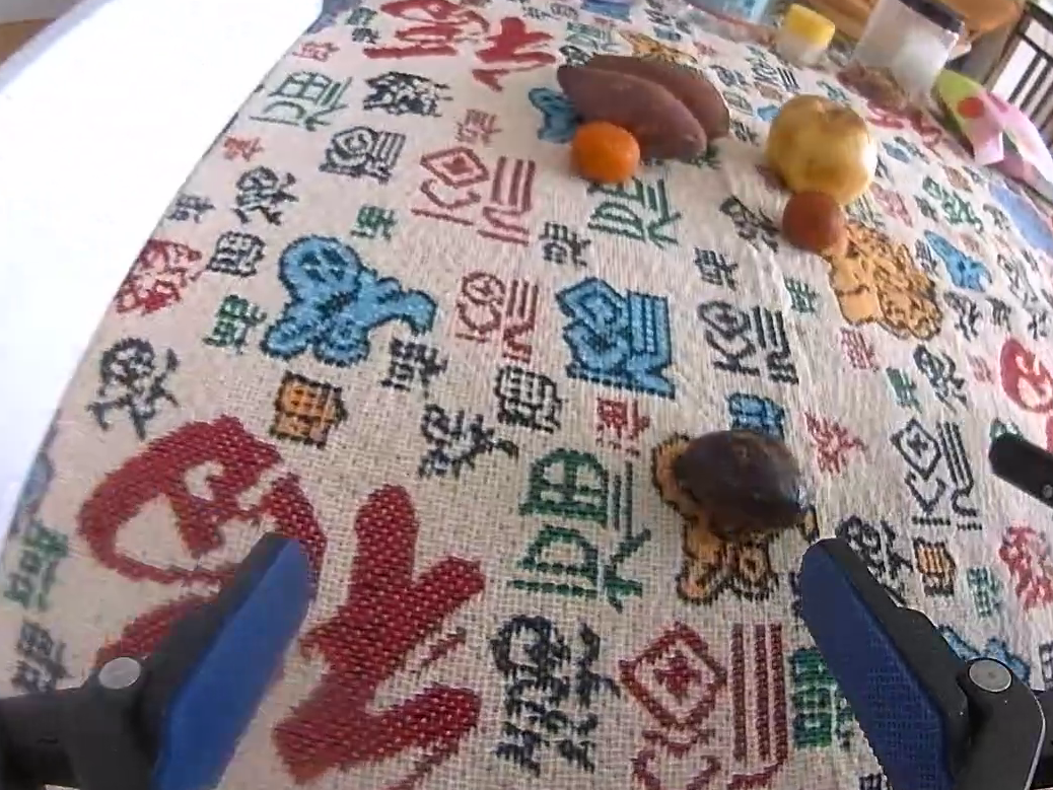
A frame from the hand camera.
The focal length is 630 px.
Measured across, the tangerine at <607, 154> comes to 32mm.
Weighing the woven cloth against the large yellow pear for camera distance, the nearer is the woven cloth.
As the crow flies, the small brown round fruit at <815, 223> to the large yellow pear at <821, 145> is 51mm.
The distance from the woven cloth at <556, 753> to the tangerine at <607, 154> is 237mm.
The small brown round fruit at <815, 223> is at a depth of 281mm.
The camera is separated from the tangerine at <607, 154> by 272mm.
